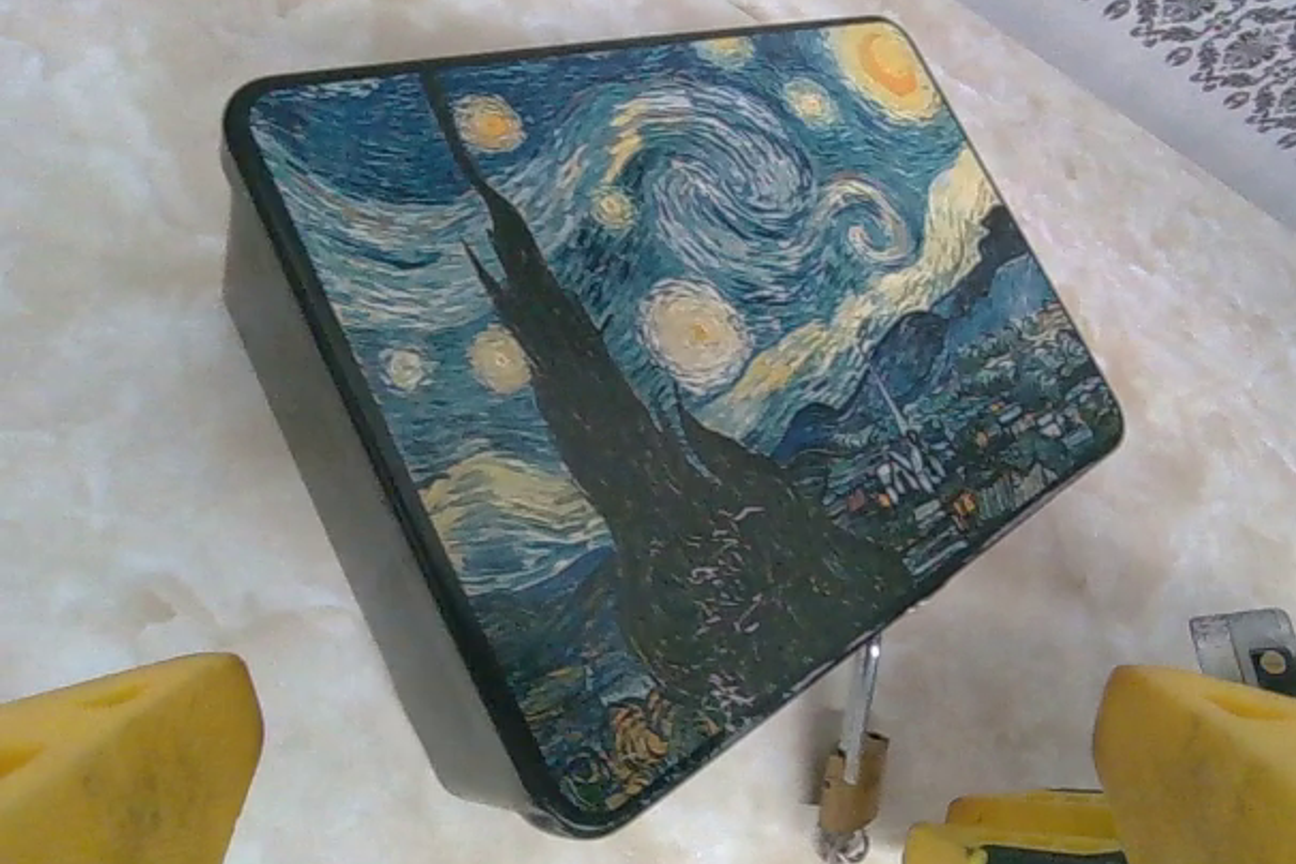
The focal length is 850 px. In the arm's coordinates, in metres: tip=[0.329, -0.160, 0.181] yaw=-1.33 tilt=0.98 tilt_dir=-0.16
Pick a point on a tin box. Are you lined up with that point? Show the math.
Tin box: pixel (706, 351)
Spot straight below the gripper: (361, 739)
Error right in the image ≈ 0.056 m
Error up in the image ≈ 0.093 m
Image right, in the arm's axes = (cos(yaw), sin(yaw)) = (cos(-1.33), sin(-1.33)) = (0.238, -0.971)
Image up, in the arm's axes = (-sin(yaw), cos(yaw)) = (0.971, 0.238)
Move = error right × image right + error up × image up = 0.056 × (0.238, -0.971) + 0.093 × (0.971, 0.238) = (0.104, -0.032) m
New position = tip + move = (0.329, -0.160) + (0.104, -0.032) = (0.433, -0.192) m
Distance to move = √(0.104² + (-0.032)²) = 0.109 m
Lined up (within 0.02 m)? 0.109 ≥ 0.02, so no
